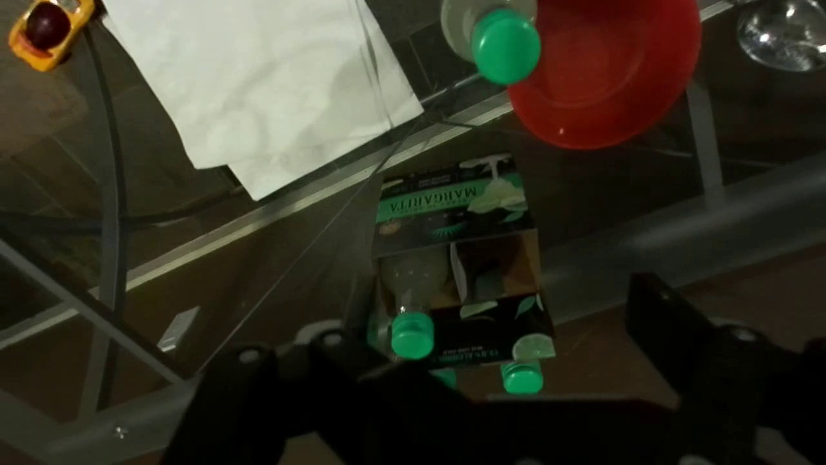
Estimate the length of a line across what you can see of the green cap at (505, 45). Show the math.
Physical span ≈ 2.4 cm
Endpoints: (475, 61), (536, 30)
Span in the image = √((536 − 475)² + (61 − 30)²) = 68 px
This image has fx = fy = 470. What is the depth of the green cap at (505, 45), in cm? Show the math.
Depth = focal length × physical span / span in the image = 470 × 2.4 / 68 = 16.6 cm
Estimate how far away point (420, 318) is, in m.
0.28
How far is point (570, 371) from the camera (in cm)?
48.4
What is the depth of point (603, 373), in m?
0.47
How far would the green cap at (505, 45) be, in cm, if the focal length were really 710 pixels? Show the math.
Depth = focal length × physical span / span in the image = 710 × 2.4 / 68 = 25.1 cm
